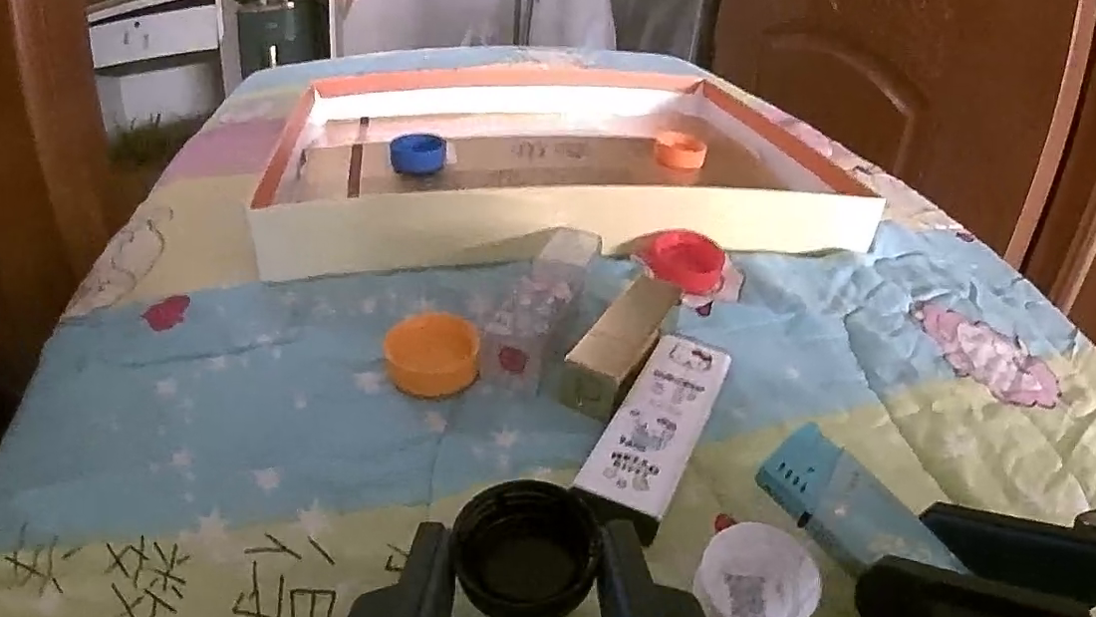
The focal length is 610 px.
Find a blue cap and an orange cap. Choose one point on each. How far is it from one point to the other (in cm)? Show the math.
Blue cap: at (415, 154), depth ≈ 29.5 cm
Orange cap: at (432, 353), depth ≈ 18.9 cm
Gap across the image ≈ 11.1 cm
Depth gap = 29.5 - 18.9 = 10.6 cm
Total distance = √(gap across the image² + depth gap²) = √(11.1² + 10.6²) = 15.3 cm
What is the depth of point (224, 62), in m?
1.41
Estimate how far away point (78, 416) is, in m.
0.17
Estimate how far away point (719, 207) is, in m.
0.25
